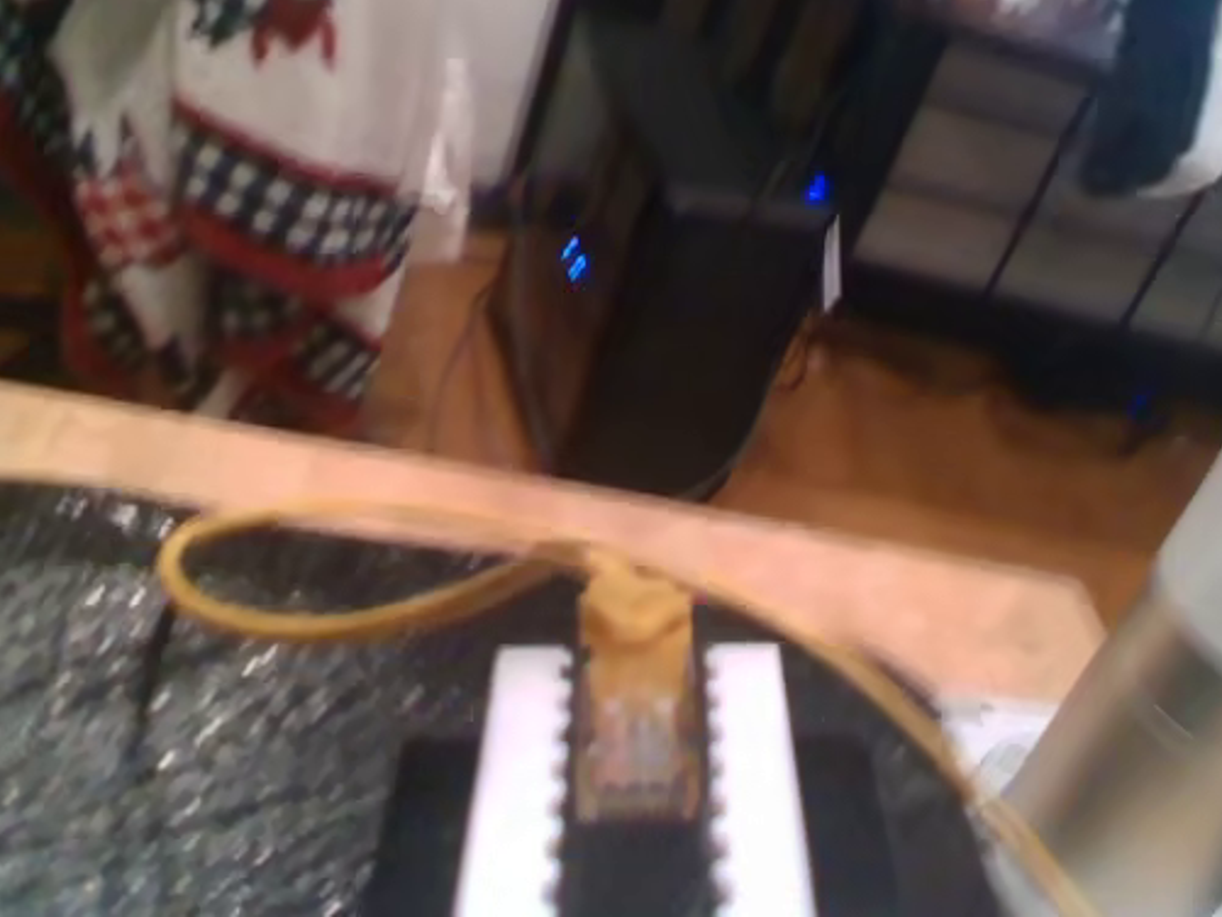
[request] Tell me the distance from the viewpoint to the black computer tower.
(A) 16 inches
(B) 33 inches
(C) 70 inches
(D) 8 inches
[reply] (C) 70 inches
